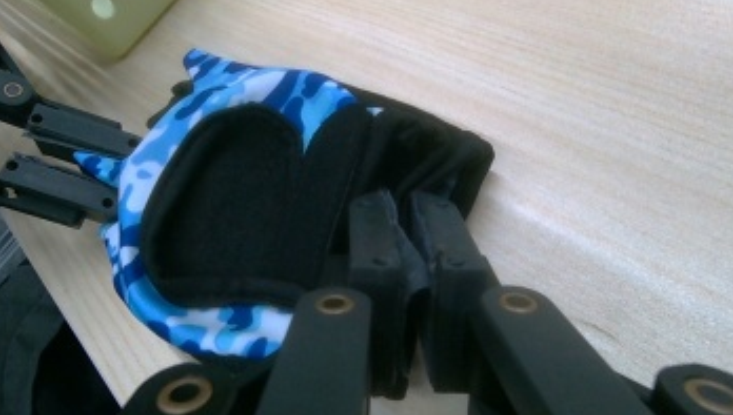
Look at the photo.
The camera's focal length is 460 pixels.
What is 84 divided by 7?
84 divided by 7 is 12.
Say which is more distant from the camera: pixel x=211, y=97 or pixel x=449, y=55.
pixel x=449, y=55
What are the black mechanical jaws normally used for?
Gripping and holding objects
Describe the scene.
A blue camouflage fabric item with black panels lies on a pale wood-grain surface. Black gripper jaws reach in from the bottom, and another black mechanical gripper is at the left. Part of a yellow-green object shows in the top left corner.
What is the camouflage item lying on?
A light wooden surface
Camera distance of pixel x=496, y=378?
0.067 meters
